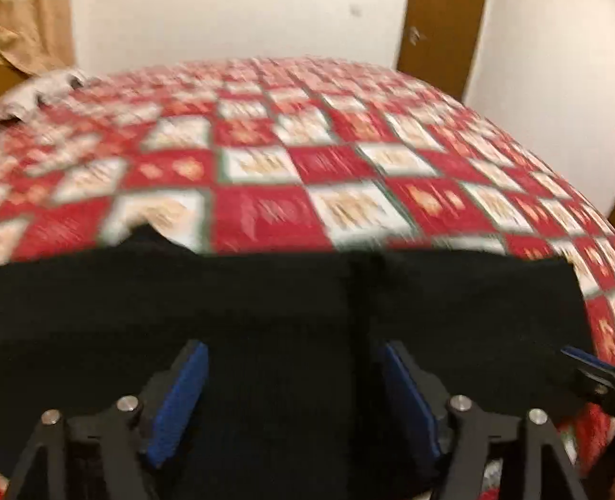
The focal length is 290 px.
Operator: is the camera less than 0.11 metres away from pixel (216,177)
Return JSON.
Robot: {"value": false}
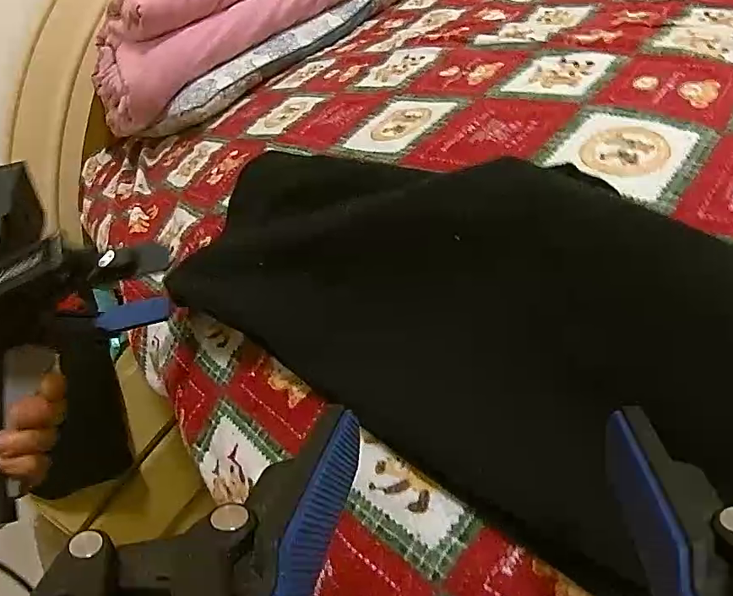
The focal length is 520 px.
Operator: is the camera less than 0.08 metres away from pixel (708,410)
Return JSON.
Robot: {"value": false}
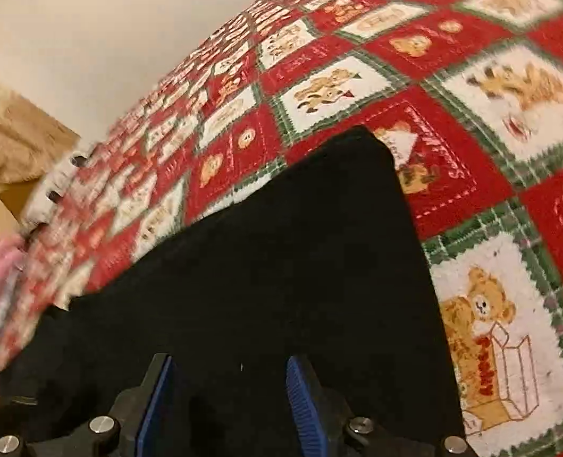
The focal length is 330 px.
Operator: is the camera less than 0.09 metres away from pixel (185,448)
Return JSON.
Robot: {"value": false}
